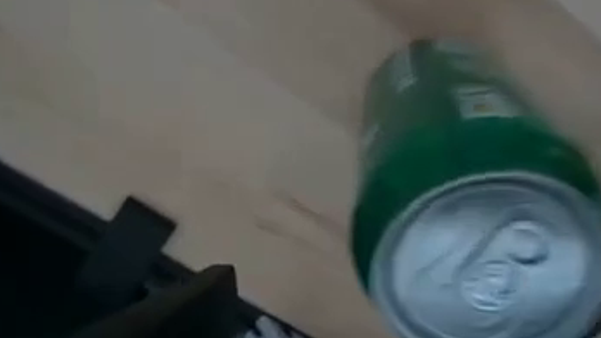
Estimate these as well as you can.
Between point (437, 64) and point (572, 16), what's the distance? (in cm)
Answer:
Roughly 7.5 cm in a straight line.
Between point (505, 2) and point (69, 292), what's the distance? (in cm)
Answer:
Roughly 24.5 cm in a straight line.
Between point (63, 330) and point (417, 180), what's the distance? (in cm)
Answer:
Roughly 25.0 cm in a straight line.
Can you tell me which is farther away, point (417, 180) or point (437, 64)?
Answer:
Point (437, 64), by depth.
